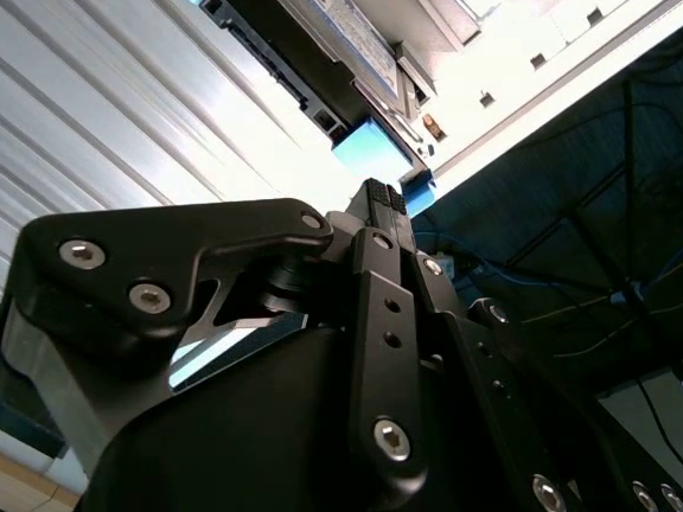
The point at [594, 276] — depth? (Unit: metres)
1.350 metres

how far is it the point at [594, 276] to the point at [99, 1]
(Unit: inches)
55.1 inches

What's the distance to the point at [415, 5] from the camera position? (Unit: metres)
0.282 metres

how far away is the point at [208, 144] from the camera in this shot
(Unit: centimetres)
35.1 centimetres

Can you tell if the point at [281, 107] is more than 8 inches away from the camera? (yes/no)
yes

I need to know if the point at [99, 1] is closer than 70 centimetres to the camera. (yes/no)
yes

